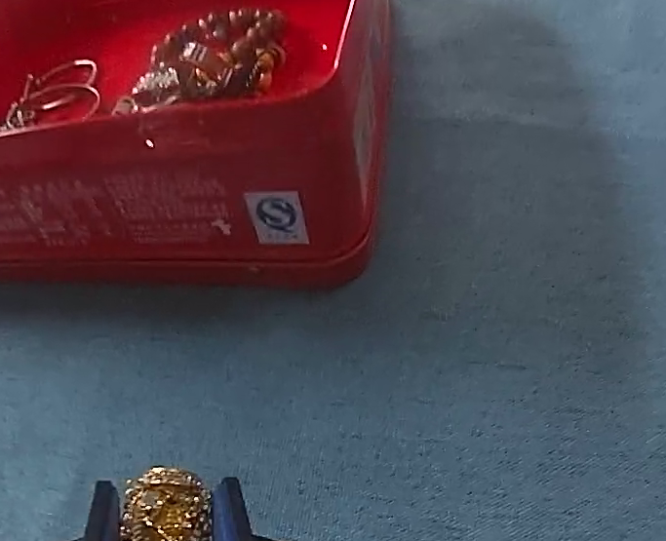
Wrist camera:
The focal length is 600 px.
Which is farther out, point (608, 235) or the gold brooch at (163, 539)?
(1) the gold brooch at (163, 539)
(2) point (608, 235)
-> 2
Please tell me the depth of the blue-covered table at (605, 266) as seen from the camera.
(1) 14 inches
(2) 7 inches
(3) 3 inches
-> 2
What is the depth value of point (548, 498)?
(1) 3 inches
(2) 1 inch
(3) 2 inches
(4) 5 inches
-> 4
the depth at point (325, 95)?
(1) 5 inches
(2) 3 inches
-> 1
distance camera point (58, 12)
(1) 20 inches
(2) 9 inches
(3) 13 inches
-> 3
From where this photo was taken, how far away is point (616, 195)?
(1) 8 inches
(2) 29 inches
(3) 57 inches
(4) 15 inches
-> 1
